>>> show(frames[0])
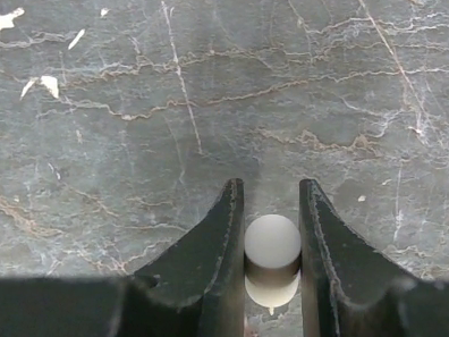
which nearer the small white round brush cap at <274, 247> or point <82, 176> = The small white round brush cap at <274, 247>.
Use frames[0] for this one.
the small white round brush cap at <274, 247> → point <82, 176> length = 8.0 cm.
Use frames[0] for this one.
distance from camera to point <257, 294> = 13.2 cm.
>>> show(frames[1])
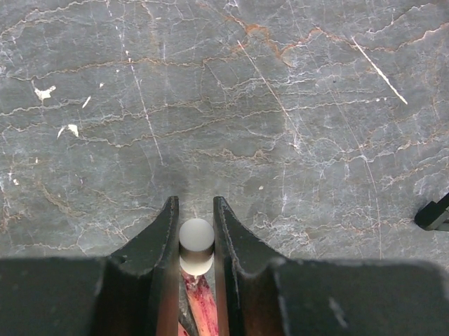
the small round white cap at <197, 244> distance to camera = 12.3 cm.
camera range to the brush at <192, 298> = 17.5 cm.
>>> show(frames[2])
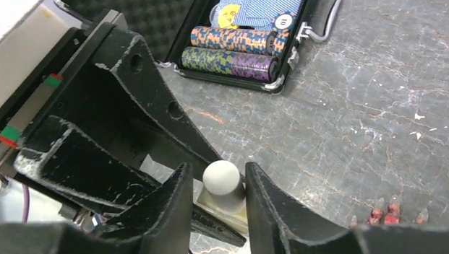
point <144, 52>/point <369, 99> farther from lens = Point <369, 99>.
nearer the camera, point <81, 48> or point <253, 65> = Point <81, 48>.
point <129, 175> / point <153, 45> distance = 46.8 cm.
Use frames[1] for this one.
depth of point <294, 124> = 21.3 cm.
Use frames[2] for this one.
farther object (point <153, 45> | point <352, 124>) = Point <153, 45>.
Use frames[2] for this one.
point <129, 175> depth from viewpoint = 13.3 cm.
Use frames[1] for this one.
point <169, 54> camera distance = 18.3 cm.
